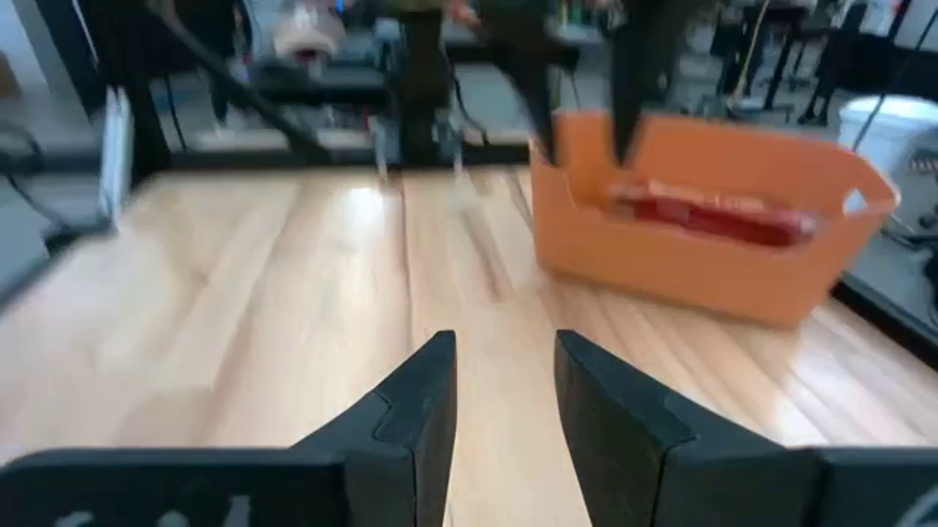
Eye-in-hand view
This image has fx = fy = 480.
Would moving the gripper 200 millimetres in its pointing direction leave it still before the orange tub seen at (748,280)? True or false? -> True
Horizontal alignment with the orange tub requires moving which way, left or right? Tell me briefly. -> Right!
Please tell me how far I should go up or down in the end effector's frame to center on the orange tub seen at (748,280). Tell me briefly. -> You'd move 85 millimetres down.
